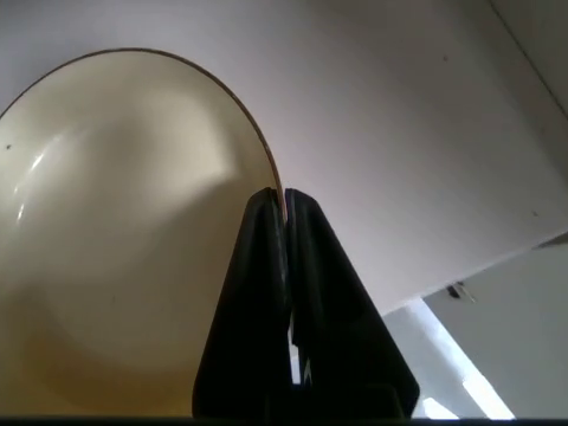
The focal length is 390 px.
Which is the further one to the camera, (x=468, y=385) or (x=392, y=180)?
(x=468, y=385)

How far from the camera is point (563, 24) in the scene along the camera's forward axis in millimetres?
152

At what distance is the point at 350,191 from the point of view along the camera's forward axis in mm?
187

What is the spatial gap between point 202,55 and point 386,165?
0.362 ft

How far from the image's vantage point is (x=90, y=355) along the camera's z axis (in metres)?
0.155

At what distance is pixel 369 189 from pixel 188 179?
84 millimetres

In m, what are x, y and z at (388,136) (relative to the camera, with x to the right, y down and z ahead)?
(0.049, -0.036, 0.189)

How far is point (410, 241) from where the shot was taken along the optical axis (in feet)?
0.594

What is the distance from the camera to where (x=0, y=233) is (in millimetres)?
158

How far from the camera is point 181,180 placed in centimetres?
16.0

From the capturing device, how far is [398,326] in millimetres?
543

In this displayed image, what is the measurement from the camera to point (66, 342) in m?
0.156

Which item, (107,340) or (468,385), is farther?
(468,385)

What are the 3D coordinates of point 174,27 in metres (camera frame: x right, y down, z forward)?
(-0.060, -0.101, 0.207)

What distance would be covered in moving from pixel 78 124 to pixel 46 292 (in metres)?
0.074

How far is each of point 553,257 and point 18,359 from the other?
244 millimetres

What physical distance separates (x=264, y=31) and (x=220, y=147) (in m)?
0.085

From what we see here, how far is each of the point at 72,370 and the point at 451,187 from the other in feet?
0.590

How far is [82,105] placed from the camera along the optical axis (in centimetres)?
15.6

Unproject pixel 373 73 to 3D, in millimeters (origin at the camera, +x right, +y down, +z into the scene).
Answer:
(43, -68, 193)

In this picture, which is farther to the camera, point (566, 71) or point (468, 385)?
point (468, 385)
